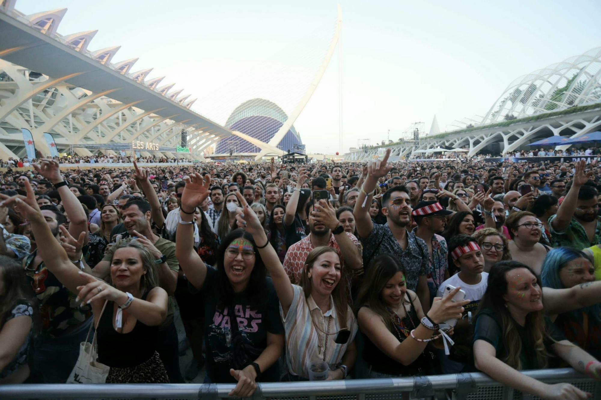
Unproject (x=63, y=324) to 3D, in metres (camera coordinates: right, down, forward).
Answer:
(-1.64, 0.86, 2.15)

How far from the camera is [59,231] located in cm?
258

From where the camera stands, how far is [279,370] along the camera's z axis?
83.7 inches

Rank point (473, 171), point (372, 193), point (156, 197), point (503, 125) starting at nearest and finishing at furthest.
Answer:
point (372, 193)
point (156, 197)
point (473, 171)
point (503, 125)

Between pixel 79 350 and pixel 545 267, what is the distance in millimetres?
3247

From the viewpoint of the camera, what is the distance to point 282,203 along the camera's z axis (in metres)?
5.48

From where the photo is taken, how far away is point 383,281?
1.90 meters

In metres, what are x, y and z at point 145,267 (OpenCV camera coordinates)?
(-0.96, 0.42, 1.92)

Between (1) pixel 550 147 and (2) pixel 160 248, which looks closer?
(2) pixel 160 248

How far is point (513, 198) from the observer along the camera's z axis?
4.63m

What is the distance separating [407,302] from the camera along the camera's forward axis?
2.01 m

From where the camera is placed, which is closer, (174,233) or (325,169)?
(174,233)

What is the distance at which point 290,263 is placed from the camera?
2664 millimetres

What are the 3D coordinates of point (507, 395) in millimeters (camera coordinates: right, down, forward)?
(1007, 951, 1517)

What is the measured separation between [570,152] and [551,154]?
14.2 ft

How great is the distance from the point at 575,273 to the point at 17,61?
1080 inches

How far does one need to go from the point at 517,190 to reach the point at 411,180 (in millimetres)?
1959

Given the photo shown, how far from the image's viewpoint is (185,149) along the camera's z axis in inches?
1908

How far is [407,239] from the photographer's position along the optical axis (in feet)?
8.82

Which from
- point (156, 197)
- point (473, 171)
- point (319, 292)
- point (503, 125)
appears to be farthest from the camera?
point (503, 125)

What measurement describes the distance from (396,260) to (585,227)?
282 cm

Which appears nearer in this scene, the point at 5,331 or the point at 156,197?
the point at 5,331

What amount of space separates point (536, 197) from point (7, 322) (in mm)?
5703
